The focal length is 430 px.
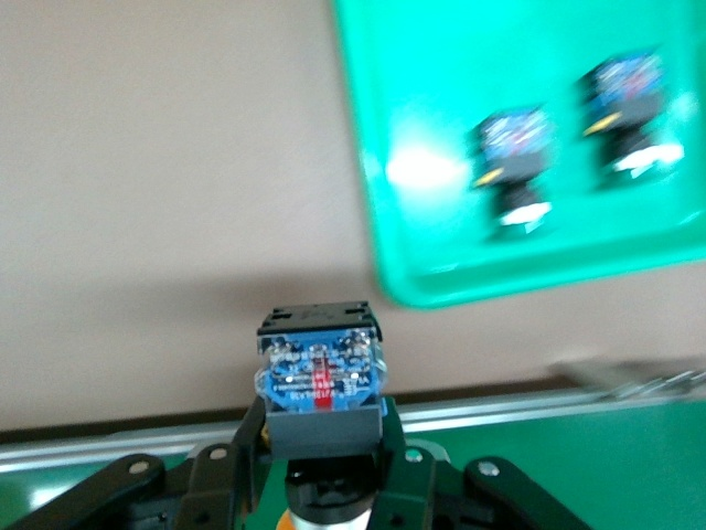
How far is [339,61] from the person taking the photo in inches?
10.77

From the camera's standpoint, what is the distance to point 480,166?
28.5cm

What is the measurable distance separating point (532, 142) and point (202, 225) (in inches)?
8.40

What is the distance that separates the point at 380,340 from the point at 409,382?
0.560 ft

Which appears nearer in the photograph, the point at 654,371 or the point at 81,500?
the point at 81,500

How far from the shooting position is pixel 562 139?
0.287 metres

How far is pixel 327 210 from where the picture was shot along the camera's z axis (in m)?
0.282

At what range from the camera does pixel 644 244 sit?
0.286 m

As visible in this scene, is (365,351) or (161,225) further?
(161,225)

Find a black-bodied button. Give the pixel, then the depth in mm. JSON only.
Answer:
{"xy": [319, 381], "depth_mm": 128}

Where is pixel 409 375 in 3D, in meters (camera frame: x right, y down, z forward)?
(0.037, 0.076, 0.296)

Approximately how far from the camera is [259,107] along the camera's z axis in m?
0.273

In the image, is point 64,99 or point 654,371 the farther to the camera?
point 654,371

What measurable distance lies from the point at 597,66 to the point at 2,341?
1.372ft

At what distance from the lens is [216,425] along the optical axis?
250 millimetres

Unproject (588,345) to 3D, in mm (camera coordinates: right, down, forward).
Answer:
(166, 56, 302)

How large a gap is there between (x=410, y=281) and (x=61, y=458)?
0.216m

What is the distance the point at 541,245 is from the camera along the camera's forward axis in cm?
29.2
